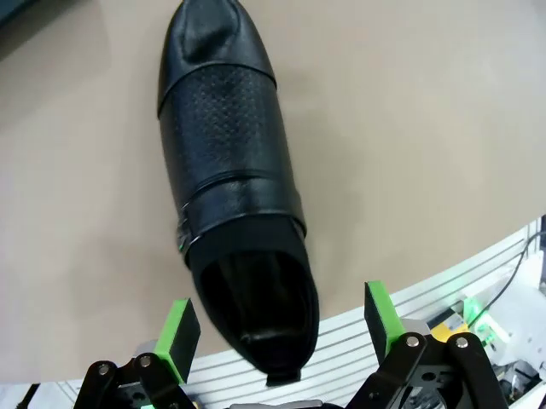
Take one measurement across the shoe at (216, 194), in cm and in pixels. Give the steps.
Actual span ≈ 7.1 cm
Opposite edges: (175, 202), (293, 181)
Span in pixels = √((293 - 175)² + (202 - 181)²) = 120 px
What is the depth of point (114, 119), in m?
0.212
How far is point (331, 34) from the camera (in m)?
0.215
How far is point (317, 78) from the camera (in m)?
0.224
